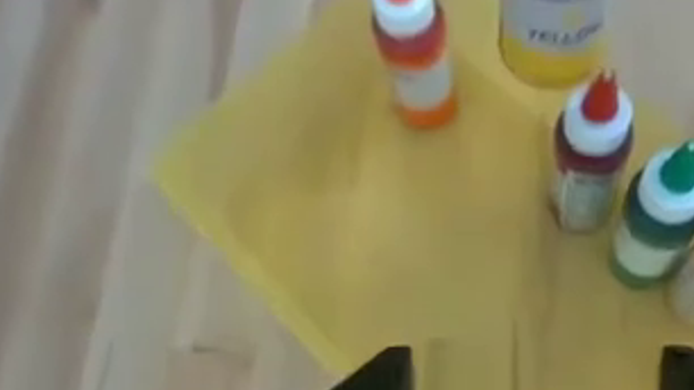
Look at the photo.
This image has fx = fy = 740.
Input: Can you tell how far point (91, 334) is from the camera? Tell me briefly.
Output: The distance from the camera to point (91, 334) is 16.2 in.
Input: Measure the straight-line distance from point (91, 334) to point (618, 51). Tell me briefly.
Output: The segment joining point (91, 334) and point (618, 51) has a length of 12.9 in.
Input: Need the closer of point (12, 298) and point (119, 12) to the camera. Tell me briefly.
Output: Between point (12, 298) and point (119, 12), the lens is nearest to point (12, 298).
Input: Along the viewing direction, how far away is point (618, 51)? Tell me briefly.
Output: Point (618, 51) is at a depth of 16.3 in.
Input: In this picture, how far from the camera is point (284, 223)? Tell me briefly.
Output: The z-distance from the camera to point (284, 223) is 16.3 in.
